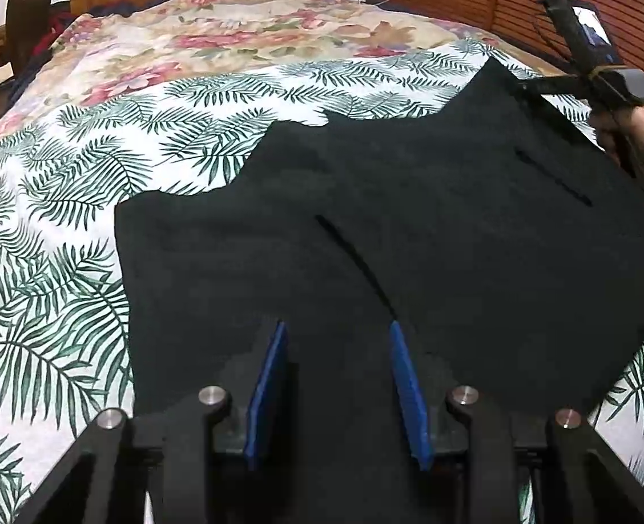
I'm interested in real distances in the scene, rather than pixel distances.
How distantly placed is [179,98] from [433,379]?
54.9cm

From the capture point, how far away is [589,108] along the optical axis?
1.546 ft

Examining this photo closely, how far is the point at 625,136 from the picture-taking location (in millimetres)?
229

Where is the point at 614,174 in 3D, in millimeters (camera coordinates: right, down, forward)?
(274, -77, 237)

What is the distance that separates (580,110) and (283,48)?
0.65 m

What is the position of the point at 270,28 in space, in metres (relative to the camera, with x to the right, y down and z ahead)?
(-0.161, -0.677, 0.858)

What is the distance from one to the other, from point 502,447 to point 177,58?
0.85 metres

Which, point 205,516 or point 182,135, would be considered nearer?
point 205,516

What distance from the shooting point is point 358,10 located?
1026 mm

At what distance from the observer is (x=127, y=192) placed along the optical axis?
0.30 m

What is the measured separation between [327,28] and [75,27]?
3.510ft

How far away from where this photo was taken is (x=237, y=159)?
0.36m

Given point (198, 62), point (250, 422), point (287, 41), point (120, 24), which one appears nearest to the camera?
point (250, 422)

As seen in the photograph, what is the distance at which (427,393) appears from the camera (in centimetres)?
8.1

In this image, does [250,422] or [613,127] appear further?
[613,127]

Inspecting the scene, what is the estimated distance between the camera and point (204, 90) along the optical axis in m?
0.50

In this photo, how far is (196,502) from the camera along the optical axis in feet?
0.16

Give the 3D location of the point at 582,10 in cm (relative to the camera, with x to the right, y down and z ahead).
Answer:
(25.2, -24.2, 20.2)

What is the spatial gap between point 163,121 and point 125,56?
22.19 inches

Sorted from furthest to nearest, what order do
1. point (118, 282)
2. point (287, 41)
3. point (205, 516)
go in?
point (287, 41) → point (118, 282) → point (205, 516)

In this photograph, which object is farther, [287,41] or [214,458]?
[287,41]

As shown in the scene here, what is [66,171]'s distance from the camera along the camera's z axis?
13.14 inches

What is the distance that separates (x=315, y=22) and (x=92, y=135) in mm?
778
